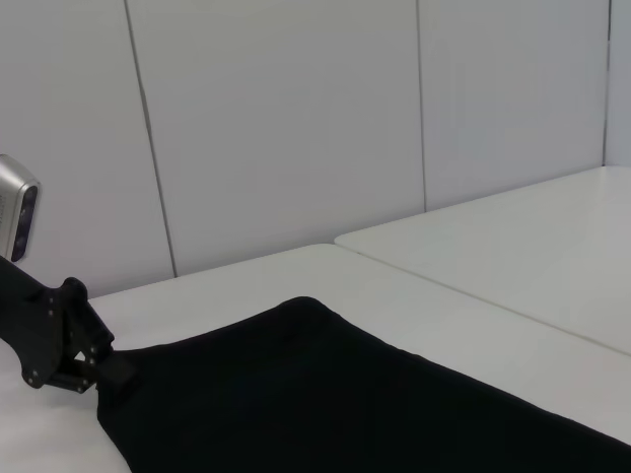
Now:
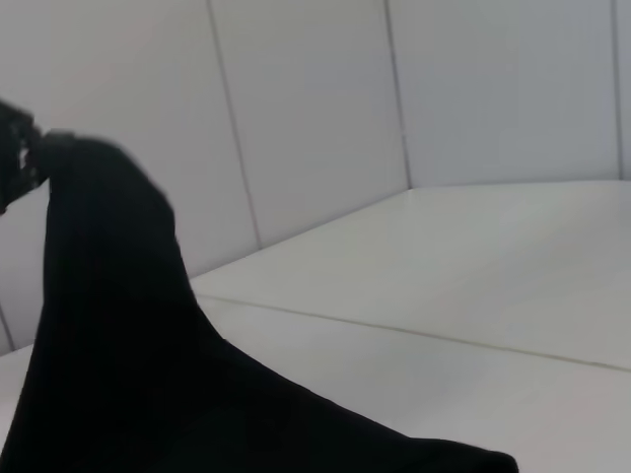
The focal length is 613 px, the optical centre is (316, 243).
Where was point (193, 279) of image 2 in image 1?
[352, 233]
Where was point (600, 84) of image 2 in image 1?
out of view
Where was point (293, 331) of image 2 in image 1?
[462, 316]
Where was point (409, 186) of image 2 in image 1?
[602, 163]
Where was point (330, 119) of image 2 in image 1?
[527, 76]
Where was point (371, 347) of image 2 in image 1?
[558, 357]
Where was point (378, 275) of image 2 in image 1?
[565, 266]
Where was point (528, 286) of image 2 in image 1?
out of view
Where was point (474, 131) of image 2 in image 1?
out of view
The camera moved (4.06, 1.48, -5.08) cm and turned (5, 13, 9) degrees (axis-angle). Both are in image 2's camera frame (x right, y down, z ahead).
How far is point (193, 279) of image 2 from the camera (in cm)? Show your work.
Match in image 1: (352, 233)
Lens distortion: small
Corrected for the turn = (352, 233) rotated by (-5, -13, -9) degrees = (215, 292)
Disparity in x = 215 - 193 = 22 px
Pixels from centre = 215 - 316 = -101 px
Depth = (focal length · move right - pixels from centre · move ahead) / disparity = (613 · 4.06 - (-101) · (-5.08)) / 22 = (2488.78 - 513.08) / 22 = 1975.7 / 22 = 89.8 cm
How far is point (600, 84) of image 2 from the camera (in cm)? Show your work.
Match in image 1: out of view, so can't triangulate
Estimated depth ≈ 94.1 cm
